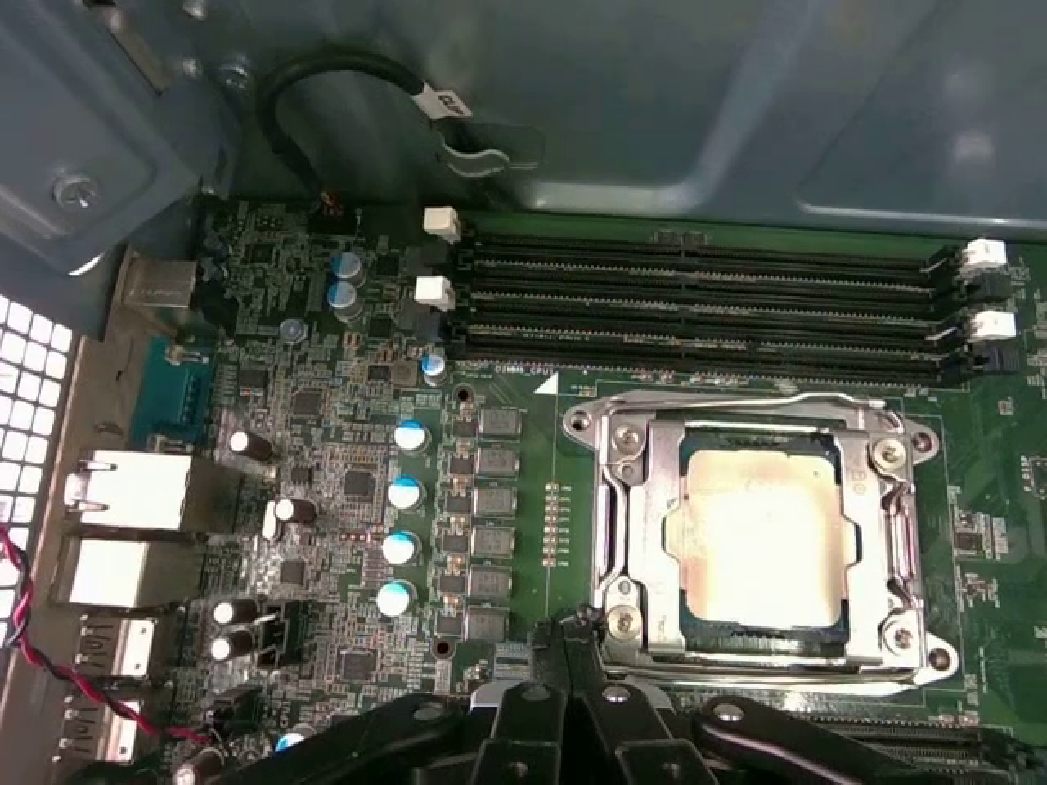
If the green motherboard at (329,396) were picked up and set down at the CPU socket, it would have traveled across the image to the right.
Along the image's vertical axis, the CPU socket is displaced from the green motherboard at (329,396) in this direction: down.
